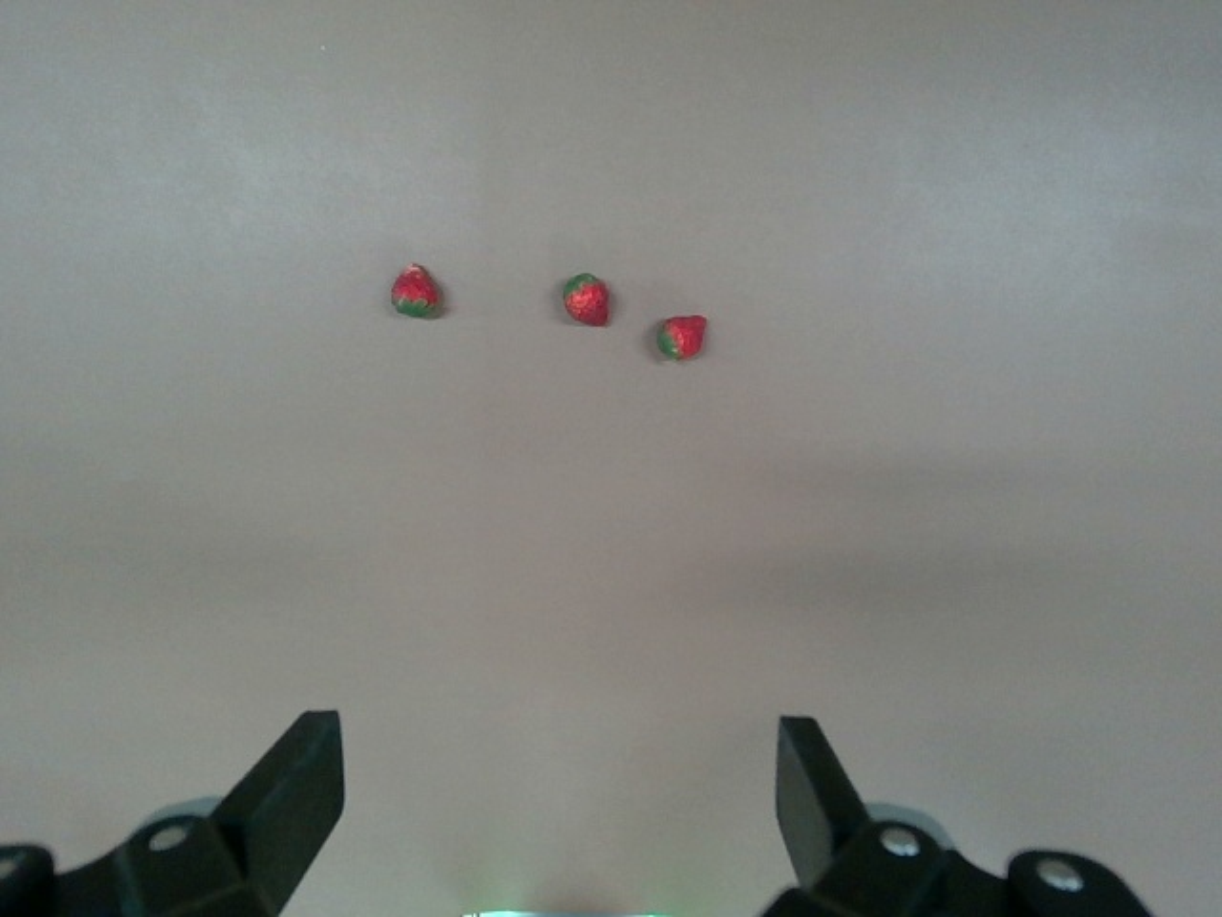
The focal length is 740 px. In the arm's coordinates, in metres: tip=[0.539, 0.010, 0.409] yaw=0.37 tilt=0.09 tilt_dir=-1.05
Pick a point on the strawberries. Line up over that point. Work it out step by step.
Strawberries: at (587, 298)
Going straight down, the gripper lands at: (588, 428)
Error right in the picture ≈ 0.001 m
Error up in the picture ≈ 0.097 m
Picture right, in the arm's axes = (cos(yaw), sin(yaw)) = (cos(0.37), sin(0.37)) = (0.932, 0.362)
Picture up, in the arm's axes = (-sin(yaw), cos(yaw)) = (-0.362, 0.932)
Move = error right * picture right + error up * picture up = 0.001 * (0.932, 0.362) + 0.097 * (-0.362, 0.932) = (-0.034, 0.091) m
Goal = tip + move = (0.539, 0.010) + (-0.034, 0.091) = (0.505, 0.101) m
Length of the move = sqrt((-0.034)^2 + 0.091^2) = 0.097 m
Already lined up (within 0.02 m)? 0.097 >= 0.02, so no
